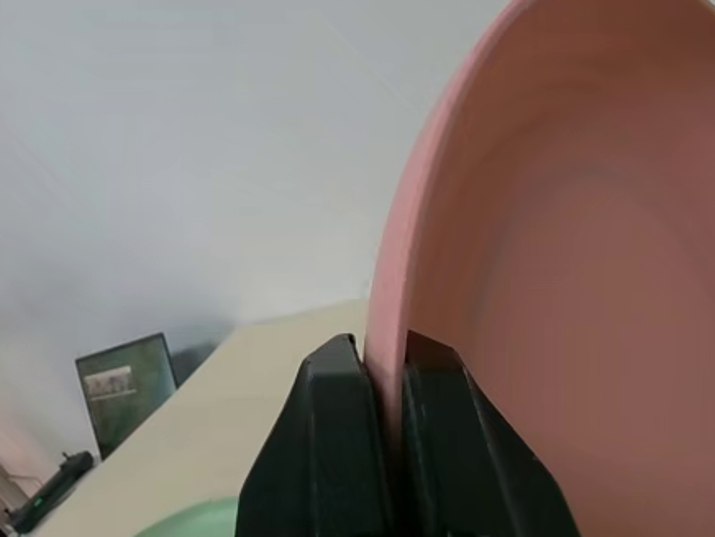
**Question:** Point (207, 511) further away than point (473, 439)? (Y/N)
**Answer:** Y

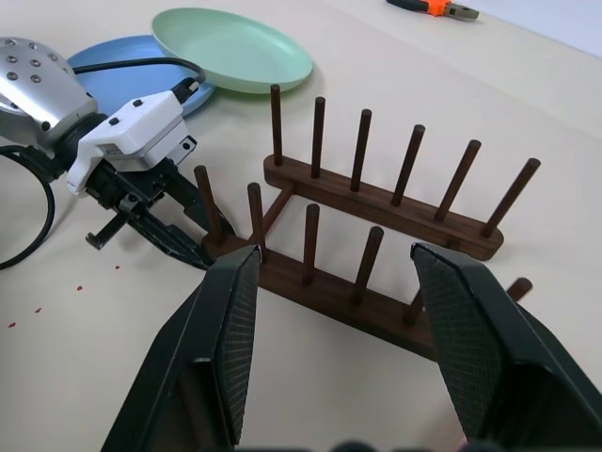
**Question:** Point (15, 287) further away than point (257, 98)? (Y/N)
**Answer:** N

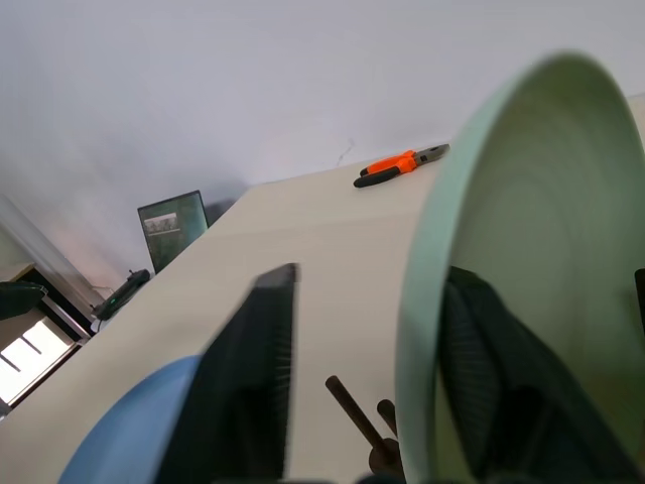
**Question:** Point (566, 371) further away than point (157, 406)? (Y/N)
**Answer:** N

